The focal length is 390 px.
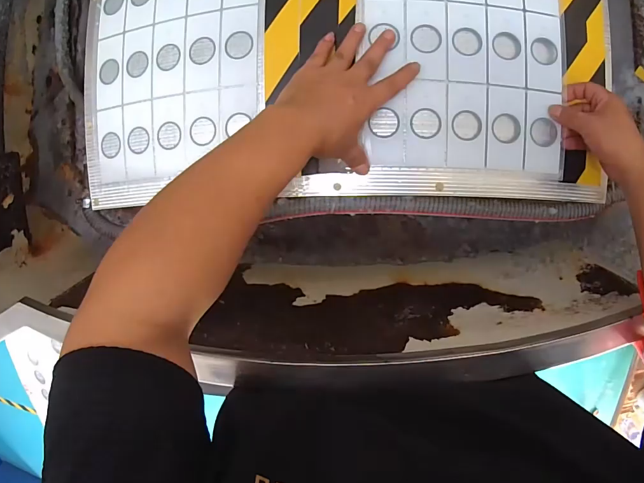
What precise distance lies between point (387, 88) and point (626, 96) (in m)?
0.53

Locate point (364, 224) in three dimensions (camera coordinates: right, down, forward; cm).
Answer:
(6.9, -2.8, 63.5)

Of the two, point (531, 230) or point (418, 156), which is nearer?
point (418, 156)

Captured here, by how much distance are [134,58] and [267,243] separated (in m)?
0.38

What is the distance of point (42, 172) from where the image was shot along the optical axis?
0.65 meters

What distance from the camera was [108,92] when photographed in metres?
0.43

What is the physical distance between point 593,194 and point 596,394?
140.2 cm

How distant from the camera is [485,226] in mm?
607

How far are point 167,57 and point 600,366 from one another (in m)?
1.72

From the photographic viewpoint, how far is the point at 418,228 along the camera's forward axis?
2.065ft

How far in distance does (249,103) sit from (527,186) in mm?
334

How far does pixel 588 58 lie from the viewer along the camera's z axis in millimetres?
357

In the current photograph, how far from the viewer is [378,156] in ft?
1.40

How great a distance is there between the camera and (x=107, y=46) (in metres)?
0.41

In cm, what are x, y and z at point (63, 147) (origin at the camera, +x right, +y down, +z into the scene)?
(-52.4, -19.3, 64.9)

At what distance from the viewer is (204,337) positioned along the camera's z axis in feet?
1.40

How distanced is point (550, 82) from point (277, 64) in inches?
12.19

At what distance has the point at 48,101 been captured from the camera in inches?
24.64

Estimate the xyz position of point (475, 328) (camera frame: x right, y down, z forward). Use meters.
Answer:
(0.170, 0.097, 0.408)
